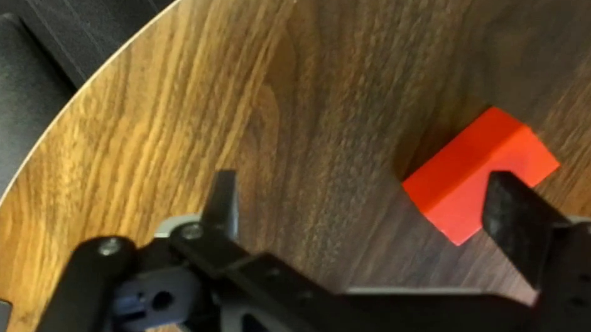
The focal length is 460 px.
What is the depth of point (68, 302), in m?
0.090
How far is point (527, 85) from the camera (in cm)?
22.7
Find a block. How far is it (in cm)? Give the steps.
Pixel: (497, 145)
Endpoints: (427, 219), (531, 130)
Size in the image = √((531 - 427)² + (219 - 130)²) = 137 px
Physical size ≈ 6.0 cm
Distance from the camera = focal length · physical size / size in the image = 460 · 6.0 / 137 = 20.1 cm
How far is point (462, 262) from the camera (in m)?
0.263
